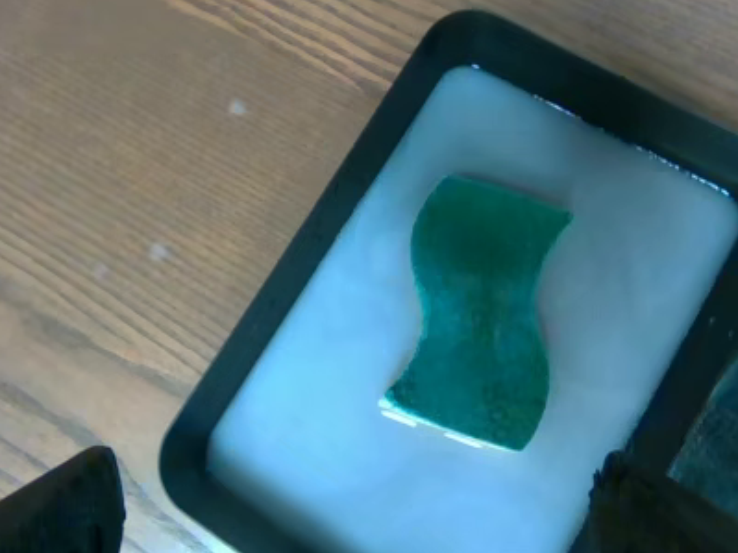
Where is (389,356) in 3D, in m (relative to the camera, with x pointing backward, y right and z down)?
(-0.296, 0.010, 0.039)

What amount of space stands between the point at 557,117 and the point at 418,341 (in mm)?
136

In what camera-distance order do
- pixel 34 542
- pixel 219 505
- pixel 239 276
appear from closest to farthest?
pixel 34 542, pixel 219 505, pixel 239 276

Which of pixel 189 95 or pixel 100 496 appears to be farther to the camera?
pixel 189 95

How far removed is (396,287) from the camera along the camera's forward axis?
0.992 ft

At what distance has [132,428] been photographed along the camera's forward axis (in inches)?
11.96

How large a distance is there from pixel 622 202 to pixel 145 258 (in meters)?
0.249

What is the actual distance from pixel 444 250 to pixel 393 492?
0.116 meters

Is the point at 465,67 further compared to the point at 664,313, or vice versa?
the point at 465,67

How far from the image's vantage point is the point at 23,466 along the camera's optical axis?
30.4 centimetres

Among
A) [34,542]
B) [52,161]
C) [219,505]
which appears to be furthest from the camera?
[52,161]

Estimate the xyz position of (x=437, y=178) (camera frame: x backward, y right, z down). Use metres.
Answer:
(-0.311, 0.035, -0.051)

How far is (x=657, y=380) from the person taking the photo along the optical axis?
0.935 ft

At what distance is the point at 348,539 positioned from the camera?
11.11 inches

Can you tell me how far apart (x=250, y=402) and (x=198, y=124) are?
155mm

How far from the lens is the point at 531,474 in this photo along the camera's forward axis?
281 mm

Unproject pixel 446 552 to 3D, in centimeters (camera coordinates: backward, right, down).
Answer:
(-27.8, 3.6, 12.7)

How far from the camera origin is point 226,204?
0.322 m

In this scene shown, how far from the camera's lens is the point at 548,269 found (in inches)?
11.72

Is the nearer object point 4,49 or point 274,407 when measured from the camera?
point 274,407

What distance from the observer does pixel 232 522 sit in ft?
0.901

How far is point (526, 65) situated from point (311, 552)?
0.257 meters

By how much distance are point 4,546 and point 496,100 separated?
29.8 centimetres
